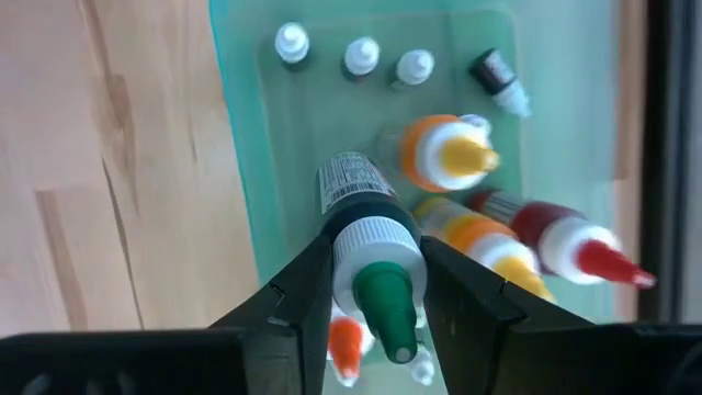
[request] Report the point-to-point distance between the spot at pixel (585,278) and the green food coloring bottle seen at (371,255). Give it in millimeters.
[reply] approx. 114 mm
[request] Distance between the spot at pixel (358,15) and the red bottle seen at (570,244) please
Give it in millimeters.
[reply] approx. 174 mm
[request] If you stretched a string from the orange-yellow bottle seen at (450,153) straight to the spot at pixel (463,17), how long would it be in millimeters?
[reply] approx. 137 mm
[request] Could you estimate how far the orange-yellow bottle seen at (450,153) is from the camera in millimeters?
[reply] approx. 137 mm
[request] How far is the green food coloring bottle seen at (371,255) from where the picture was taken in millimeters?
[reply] approx. 95 mm
